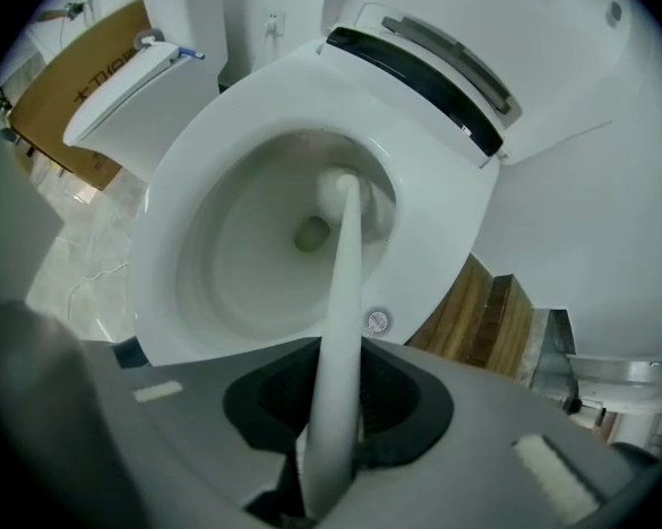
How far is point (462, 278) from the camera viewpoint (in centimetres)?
59.1

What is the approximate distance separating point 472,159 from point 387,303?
0.227 meters

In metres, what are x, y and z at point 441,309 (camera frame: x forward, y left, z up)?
(0.561, -0.415, -0.175)

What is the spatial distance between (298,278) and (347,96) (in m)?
0.327

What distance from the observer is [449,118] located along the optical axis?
0.142 m

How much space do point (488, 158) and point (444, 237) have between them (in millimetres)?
146

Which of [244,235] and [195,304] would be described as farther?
[244,235]

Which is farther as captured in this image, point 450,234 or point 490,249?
point 490,249

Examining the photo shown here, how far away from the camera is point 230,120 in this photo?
144 mm

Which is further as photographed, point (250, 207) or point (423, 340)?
point (423, 340)

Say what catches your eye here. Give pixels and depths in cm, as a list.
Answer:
- bowl (194, 171): 13.8 cm
- brush handle (338, 305): 10.8 cm

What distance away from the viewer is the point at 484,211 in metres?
0.174

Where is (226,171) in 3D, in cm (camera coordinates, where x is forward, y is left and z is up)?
(16.3, 12.0, 10.4)

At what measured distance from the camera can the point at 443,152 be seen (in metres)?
0.170

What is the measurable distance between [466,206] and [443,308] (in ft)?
1.713

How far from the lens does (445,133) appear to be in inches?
6.20

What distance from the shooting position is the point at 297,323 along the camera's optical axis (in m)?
0.284

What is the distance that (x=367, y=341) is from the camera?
0.097 metres
